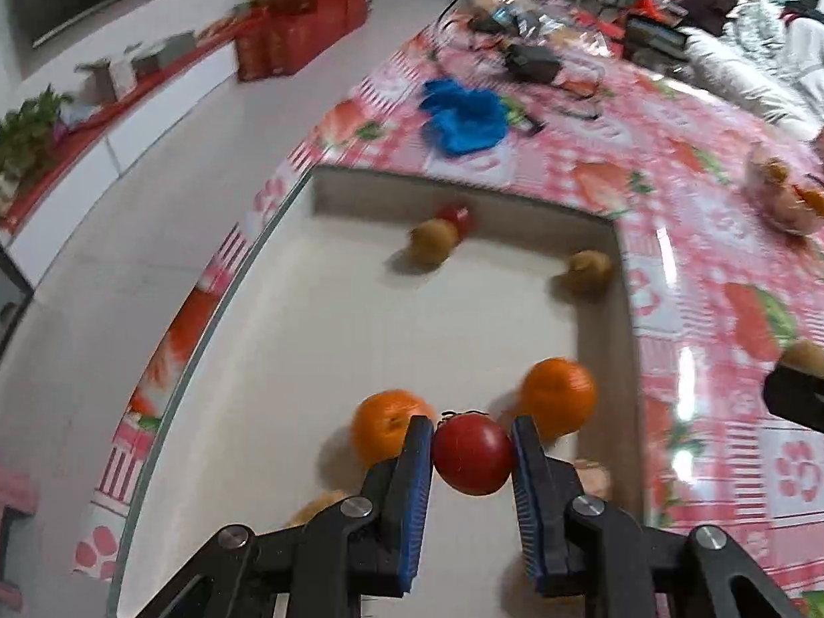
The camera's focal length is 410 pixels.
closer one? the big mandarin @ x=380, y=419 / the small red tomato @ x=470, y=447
small red tomato
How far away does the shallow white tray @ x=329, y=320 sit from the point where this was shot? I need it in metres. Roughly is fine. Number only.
0.22
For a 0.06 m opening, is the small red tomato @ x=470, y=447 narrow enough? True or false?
True.
